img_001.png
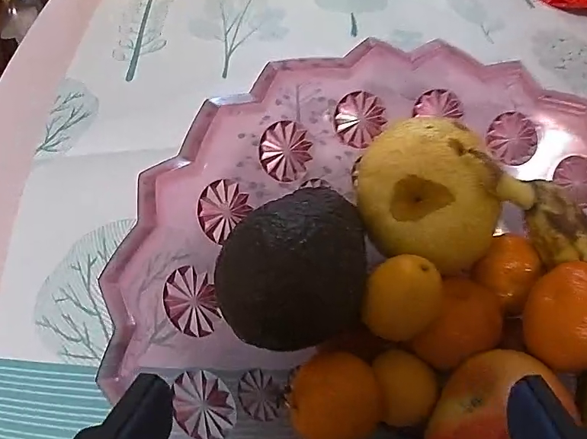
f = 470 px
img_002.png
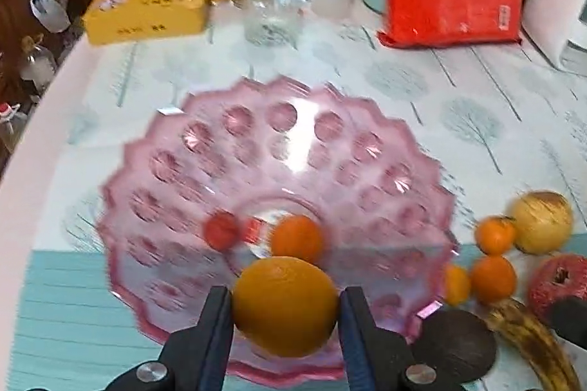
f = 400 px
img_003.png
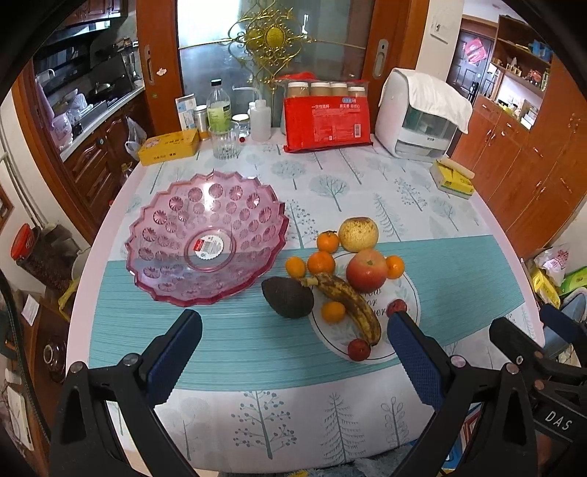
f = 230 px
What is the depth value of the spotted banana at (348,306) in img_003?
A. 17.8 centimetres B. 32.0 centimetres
B. 32.0 centimetres
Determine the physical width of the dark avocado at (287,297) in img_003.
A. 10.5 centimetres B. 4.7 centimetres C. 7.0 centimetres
C. 7.0 centimetres
